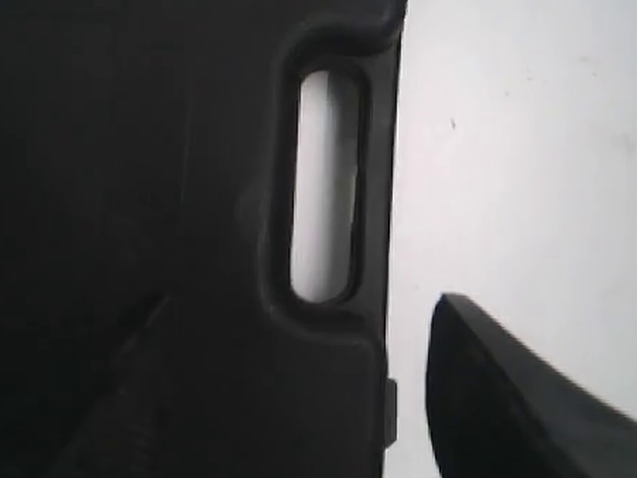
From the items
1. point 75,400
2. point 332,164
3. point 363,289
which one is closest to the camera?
point 75,400

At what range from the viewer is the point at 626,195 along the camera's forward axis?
1.046 feet

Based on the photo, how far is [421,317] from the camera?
309 millimetres

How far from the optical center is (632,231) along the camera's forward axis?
320mm

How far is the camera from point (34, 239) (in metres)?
0.238

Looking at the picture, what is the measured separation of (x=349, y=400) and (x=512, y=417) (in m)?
0.170

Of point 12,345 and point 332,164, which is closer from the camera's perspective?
point 12,345

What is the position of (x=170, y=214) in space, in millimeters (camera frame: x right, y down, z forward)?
(-52, -9, 241)

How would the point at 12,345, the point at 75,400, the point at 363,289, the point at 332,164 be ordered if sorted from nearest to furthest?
the point at 75,400, the point at 12,345, the point at 363,289, the point at 332,164

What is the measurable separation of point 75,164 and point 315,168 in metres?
0.104

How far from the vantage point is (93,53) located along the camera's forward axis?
23.7 centimetres

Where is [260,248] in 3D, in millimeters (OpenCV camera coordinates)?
(-20, 3, 244)

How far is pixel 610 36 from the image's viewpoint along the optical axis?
315 millimetres

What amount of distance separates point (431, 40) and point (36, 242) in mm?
184

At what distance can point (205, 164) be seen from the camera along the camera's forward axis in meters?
0.242

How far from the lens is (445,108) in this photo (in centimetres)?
30.7

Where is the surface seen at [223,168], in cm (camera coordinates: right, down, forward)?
(-3.3, -2.5, 24.3)

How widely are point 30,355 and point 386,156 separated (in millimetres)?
145

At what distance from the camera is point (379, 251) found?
0.867 ft

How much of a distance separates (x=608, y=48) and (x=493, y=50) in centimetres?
5.3

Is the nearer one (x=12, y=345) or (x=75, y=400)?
(x=75, y=400)

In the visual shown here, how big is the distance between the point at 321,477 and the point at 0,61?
0.594ft

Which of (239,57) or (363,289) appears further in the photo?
(363,289)
